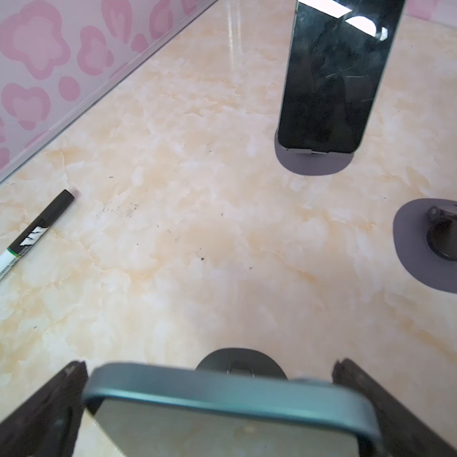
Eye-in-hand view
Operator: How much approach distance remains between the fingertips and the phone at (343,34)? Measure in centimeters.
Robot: roughly 16.5 centimeters
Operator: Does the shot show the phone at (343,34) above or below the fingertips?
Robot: above
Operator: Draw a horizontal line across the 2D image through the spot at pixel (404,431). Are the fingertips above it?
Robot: yes
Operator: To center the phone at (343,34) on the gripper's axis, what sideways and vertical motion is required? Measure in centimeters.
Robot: right 9.8 centimeters, up 12.4 centimeters
